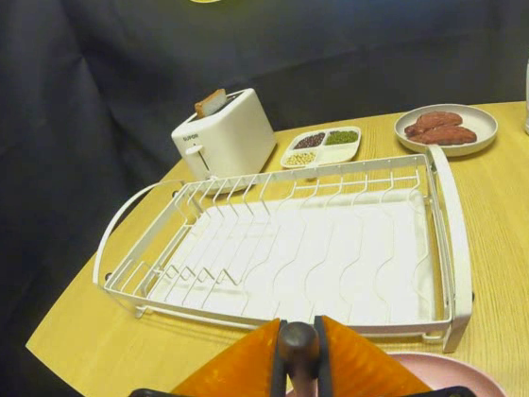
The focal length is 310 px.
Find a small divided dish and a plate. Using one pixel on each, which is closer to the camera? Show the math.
Small divided dish: pixel (329, 143), depth ≈ 62.3 cm
Plate: pixel (480, 122), depth ≈ 53.2 cm
Comparison: 53.2 < 62.3
Closer: plate
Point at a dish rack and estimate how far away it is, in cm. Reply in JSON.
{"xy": [320, 240], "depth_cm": 38.1}
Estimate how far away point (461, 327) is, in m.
0.172
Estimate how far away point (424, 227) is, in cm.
35.2
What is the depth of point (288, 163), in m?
0.598
